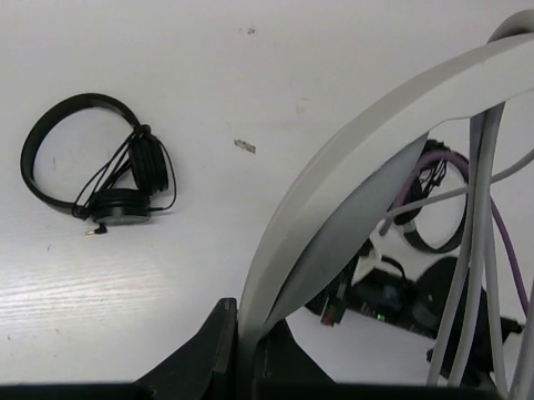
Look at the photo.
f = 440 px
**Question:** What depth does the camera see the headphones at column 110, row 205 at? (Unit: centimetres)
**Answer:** about 47.5 cm

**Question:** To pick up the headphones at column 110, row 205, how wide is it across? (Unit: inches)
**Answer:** about 6.7 in

